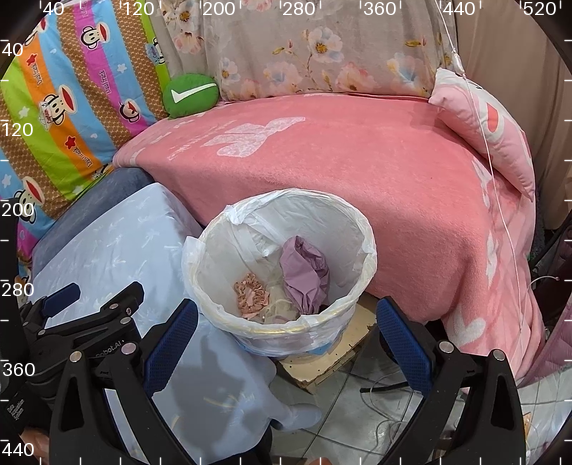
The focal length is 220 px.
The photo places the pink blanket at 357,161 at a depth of 360 mm.
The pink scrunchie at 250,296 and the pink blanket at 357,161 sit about 317 mm from each other.
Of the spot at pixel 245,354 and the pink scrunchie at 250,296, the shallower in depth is the spot at pixel 245,354.
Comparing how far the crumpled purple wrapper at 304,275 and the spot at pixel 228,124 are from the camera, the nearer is the crumpled purple wrapper at 304,275.
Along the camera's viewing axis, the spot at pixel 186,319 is 97 mm out.
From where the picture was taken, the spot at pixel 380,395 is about 676 mm away.
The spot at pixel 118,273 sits 315 mm from the camera.
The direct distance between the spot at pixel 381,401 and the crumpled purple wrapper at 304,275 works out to 726 mm.
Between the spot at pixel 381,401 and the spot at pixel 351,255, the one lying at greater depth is the spot at pixel 381,401.
